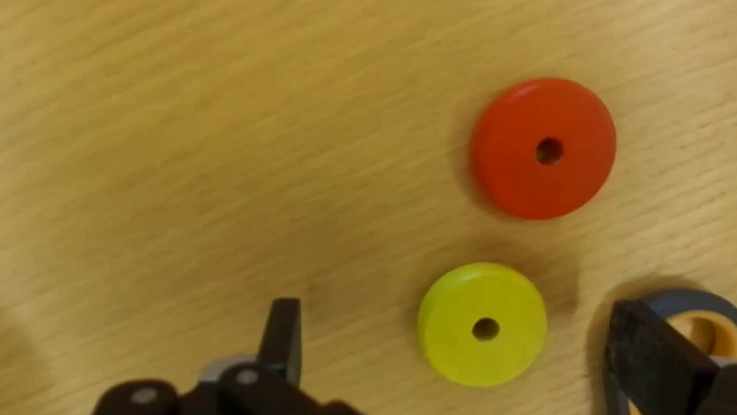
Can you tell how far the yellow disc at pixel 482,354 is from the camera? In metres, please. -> 0.17
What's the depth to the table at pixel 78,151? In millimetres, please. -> 152
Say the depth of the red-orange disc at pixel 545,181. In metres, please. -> 0.15
